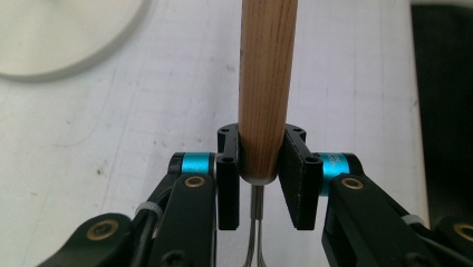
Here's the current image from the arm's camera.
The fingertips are 8.3 cm off the work surface.
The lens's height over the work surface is 19.3 cm.
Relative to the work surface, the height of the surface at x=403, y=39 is 0.0 cm.
